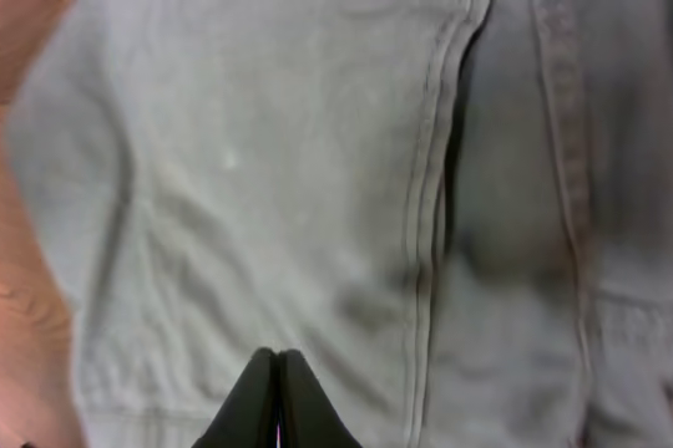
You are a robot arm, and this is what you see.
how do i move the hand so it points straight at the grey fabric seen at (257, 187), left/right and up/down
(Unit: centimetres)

Left by 1 centimeter, up by 1 centimeter.

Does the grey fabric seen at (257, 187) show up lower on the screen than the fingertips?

No.

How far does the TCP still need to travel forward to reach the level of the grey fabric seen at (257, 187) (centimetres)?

10 centimeters.

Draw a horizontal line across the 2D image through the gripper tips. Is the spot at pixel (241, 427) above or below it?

In the 2D image, the spot at pixel (241, 427) is below the gripper tips.

